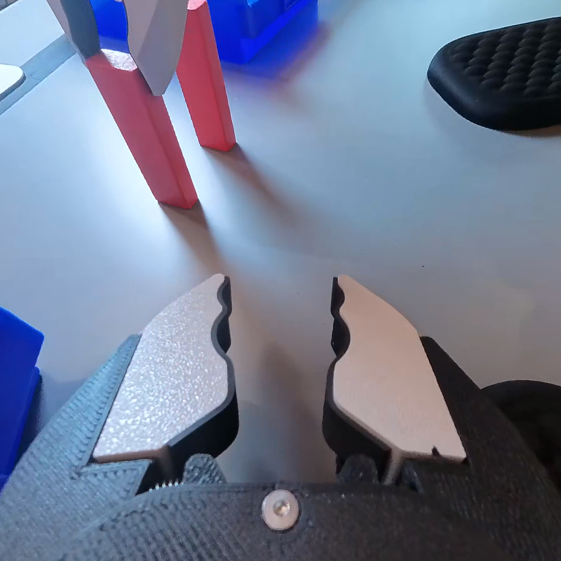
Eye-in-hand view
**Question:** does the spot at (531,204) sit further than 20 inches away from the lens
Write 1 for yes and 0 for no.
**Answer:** 0

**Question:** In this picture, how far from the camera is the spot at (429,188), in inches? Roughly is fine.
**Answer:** approximately 9 inches

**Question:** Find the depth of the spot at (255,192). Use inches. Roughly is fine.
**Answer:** approximately 9 inches

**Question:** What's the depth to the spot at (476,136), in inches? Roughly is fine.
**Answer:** approximately 10 inches

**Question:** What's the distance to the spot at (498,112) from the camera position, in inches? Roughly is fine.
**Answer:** approximately 10 inches

